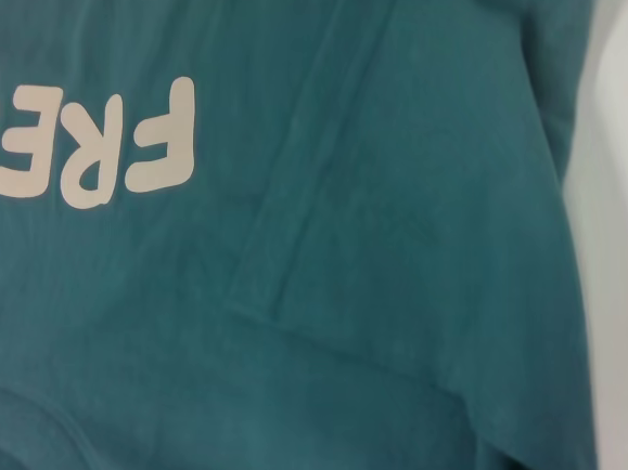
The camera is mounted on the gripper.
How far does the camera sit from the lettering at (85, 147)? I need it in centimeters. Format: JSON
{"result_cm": 29.8}
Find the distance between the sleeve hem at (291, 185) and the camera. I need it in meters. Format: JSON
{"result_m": 0.248}
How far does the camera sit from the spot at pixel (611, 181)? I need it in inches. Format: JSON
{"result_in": 8.3}
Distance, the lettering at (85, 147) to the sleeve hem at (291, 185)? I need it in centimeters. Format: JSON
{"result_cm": 10.9}
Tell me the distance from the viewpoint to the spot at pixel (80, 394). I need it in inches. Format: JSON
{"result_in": 10.4}
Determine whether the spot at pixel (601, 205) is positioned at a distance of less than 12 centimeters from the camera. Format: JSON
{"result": false}
